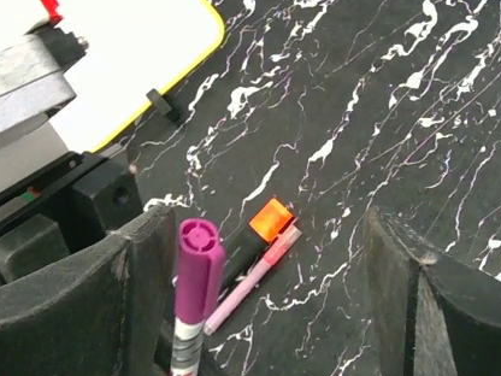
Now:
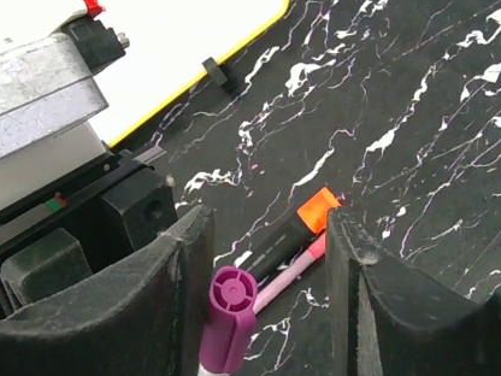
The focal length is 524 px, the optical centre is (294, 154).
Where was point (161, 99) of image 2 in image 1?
[110, 131]
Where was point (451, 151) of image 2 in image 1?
[385, 153]
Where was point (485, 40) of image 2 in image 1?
[406, 52]
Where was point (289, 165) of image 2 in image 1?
[238, 182]
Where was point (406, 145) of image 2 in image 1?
[344, 152]
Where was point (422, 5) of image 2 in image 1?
[346, 26]
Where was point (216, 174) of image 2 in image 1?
[168, 198]
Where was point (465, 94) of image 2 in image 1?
[393, 101]
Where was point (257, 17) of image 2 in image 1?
[195, 46]
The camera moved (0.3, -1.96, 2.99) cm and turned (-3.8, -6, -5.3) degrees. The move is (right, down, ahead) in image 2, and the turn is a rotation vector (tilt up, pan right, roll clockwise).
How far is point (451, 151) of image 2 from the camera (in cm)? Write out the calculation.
Match in image 1: (385, 153)
Lens distortion: small
Corrected for the turn = (385, 153) rotated by (3.8, 6, 5.3) degrees = (444, 129)
Parallax in y = 129 - 151 = -22 px
Pixels from centre = 129 - 154 = -25 px
Depth = (focal length · move down - pixels from centre · move ahead) / parallax = (524 · (-1.96) - (-25) · 2.99) / (-22) = (-1027.04 - (-74.75)) / (-22) = -952.29 / (-22) = 43.3 cm
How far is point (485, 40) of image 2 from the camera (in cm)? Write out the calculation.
Match in image 1: (406, 52)
Lens distortion: small
Corrected for the turn = (406, 52) rotated by (3.8, 6, 5.3) degrees = (478, 26)
Parallax in y = 26 - 40 = -14 px
Pixels from centre = 26 - 154 = -128 px
Depth = (focal length · move down - pixels from centre · move ahead) / parallax = (524 · (-1.96) - (-128) · 2.99) / (-14) = (-1027.04 - (-382.72)) / (-14) = -644.32 / (-14) = 46.0 cm
